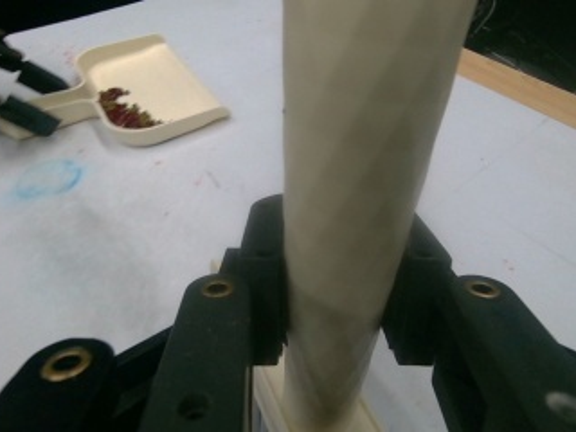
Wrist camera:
1. Measure pixel x=461, y=285 to the handle at x=348, y=180, straight line. Report lengths in millimetres.
32 mm
2. Figure out whether pixel x=179, y=281 or the handle at x=348, y=180 is nearer the camera.
The handle at x=348, y=180
3. Of the two, pixel x=461, y=285 and pixel x=483, y=65, which one is farther back?
Pixel x=483, y=65
